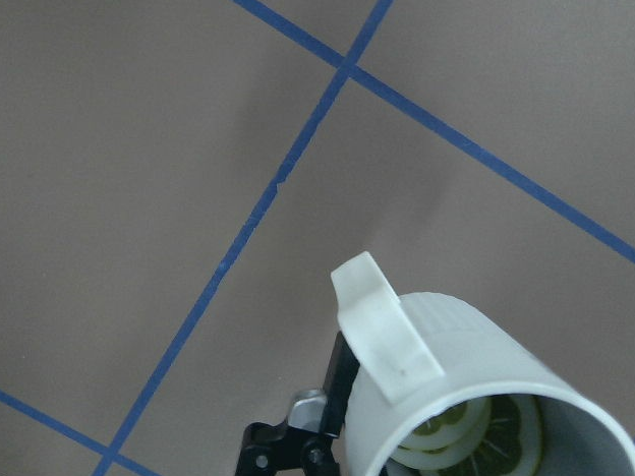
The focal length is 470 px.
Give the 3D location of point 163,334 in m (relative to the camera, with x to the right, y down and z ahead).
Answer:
(-0.131, 0.082, 0.403)

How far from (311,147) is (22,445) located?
375 millimetres

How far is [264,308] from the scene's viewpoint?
1.302ft

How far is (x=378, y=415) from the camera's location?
0.544 ft

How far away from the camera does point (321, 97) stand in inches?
14.18

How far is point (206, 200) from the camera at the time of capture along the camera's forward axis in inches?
14.89

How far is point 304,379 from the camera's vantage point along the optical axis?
410mm

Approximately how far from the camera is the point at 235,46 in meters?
0.35

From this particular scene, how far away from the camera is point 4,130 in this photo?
1.209ft

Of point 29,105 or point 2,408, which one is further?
point 2,408

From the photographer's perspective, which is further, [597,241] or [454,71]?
[597,241]

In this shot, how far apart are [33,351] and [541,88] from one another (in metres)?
0.47

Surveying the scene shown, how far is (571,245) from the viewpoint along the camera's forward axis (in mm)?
381

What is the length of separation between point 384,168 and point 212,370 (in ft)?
0.74

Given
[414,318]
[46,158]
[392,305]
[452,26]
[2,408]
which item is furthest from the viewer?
[2,408]

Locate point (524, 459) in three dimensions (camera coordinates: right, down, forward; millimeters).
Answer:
(96, 102, 218)

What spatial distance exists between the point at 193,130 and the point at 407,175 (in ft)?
0.56

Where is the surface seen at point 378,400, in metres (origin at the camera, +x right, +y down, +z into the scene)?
(0.022, 0.059, 0.171)

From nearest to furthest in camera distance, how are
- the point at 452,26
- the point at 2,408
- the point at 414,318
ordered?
the point at 414,318
the point at 452,26
the point at 2,408

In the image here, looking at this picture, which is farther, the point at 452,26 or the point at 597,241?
the point at 597,241

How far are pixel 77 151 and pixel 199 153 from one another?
0.10m

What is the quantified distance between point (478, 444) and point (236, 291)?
0.23m

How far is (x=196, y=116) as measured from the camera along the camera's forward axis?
0.36 meters
